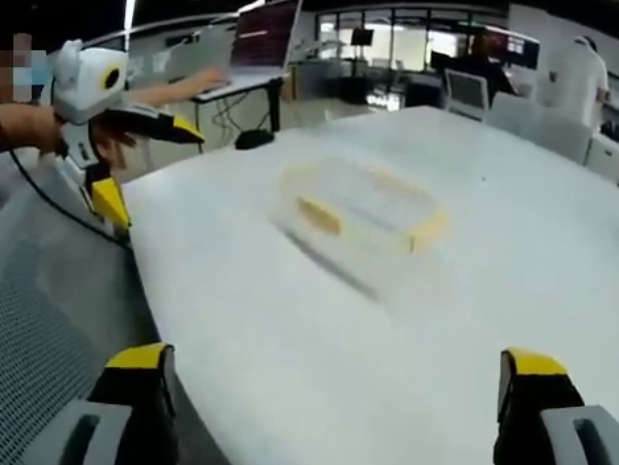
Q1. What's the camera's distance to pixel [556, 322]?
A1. 8.1 inches

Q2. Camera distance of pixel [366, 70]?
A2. 180.5 inches

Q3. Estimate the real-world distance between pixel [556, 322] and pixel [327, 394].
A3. 10.1 inches

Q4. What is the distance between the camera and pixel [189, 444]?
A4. 6.0 inches

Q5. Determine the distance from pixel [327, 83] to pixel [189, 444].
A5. 215.5 inches

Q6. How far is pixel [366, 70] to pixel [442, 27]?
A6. 69.9 inches

